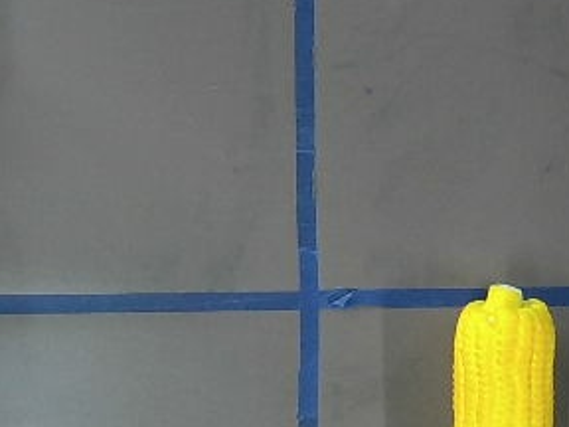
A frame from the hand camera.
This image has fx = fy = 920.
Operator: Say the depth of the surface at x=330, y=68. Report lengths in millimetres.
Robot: 476 millimetres
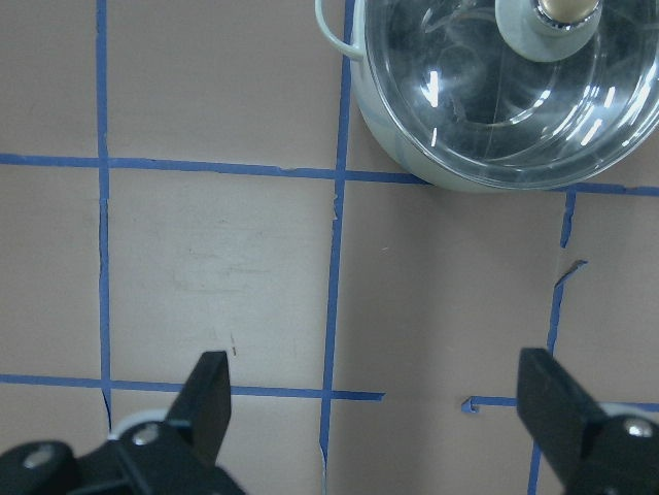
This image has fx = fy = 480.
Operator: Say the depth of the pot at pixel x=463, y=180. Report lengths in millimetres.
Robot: 368 millimetres
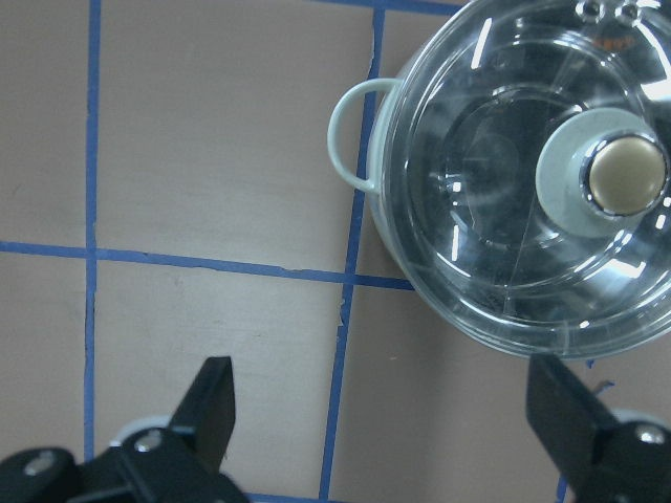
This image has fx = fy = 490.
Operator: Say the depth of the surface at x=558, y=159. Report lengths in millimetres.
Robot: 263 millimetres
